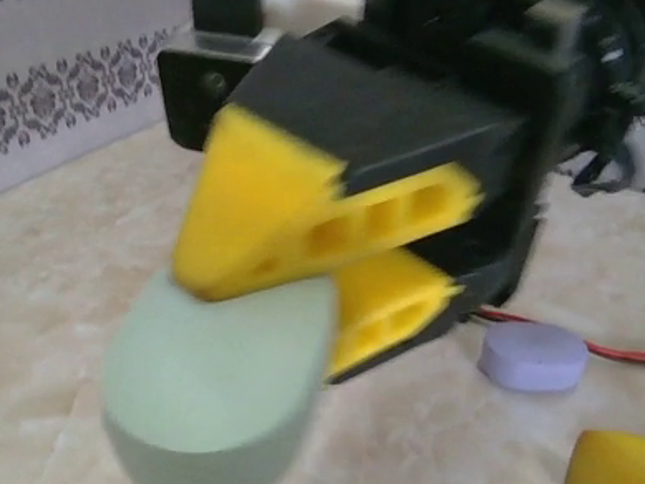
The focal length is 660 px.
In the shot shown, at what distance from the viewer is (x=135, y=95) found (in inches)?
28.22

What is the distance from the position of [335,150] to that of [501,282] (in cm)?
7.6

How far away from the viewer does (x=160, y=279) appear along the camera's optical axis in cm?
13.4

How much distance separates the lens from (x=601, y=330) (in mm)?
458

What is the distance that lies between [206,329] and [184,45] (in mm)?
118

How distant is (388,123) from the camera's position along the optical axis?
134 mm

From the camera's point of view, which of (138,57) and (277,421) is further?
(138,57)

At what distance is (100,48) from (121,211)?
0.661ft

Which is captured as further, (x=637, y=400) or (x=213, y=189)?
(x=637, y=400)

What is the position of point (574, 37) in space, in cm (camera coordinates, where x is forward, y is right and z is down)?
(14.6, 5.5, -4.5)

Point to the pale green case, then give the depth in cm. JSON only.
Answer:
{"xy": [218, 401], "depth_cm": 11.1}

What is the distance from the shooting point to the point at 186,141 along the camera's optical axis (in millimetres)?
229

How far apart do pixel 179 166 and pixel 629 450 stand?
1.995 ft

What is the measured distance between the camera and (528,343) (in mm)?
402

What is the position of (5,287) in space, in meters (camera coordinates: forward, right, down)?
(0.457, -0.231, 0.033)

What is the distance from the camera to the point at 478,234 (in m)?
0.176

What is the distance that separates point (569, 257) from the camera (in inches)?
21.18

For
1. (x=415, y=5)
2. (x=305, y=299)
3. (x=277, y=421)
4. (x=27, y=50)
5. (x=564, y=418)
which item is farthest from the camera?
(x=27, y=50)
